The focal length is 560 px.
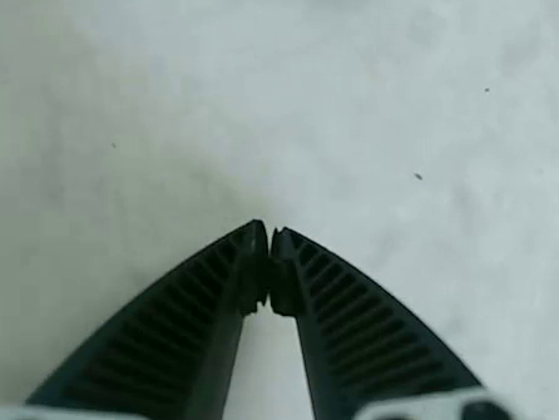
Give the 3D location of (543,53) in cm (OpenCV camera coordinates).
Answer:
(6.8, -4.0, 14.1)

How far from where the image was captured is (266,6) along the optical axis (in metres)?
0.15

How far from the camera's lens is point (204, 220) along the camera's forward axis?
0.478 ft

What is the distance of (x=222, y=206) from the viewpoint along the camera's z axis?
0.478 feet

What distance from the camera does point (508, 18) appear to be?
0.14m

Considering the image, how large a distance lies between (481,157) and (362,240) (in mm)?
37

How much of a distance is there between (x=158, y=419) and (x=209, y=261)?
4.5 cm

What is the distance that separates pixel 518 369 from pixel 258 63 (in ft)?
0.33

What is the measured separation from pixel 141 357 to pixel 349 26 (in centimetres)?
9.6

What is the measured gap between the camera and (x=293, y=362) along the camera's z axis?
0.475 feet

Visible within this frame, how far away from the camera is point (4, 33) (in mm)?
149

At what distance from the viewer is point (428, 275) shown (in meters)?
0.14

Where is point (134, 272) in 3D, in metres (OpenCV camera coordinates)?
(-0.036, 0.016, 0.146)

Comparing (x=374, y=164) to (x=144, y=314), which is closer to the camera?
(x=144, y=314)

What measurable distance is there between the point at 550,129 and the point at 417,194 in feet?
0.12

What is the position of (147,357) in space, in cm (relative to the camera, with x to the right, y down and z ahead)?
(-2.1, 2.4, 9.5)

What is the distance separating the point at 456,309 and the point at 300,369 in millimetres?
42

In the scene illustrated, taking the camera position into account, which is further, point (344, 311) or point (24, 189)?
point (24, 189)

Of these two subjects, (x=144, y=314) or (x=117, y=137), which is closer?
(x=144, y=314)

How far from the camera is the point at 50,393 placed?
0.09 m

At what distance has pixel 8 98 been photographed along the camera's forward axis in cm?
14.8
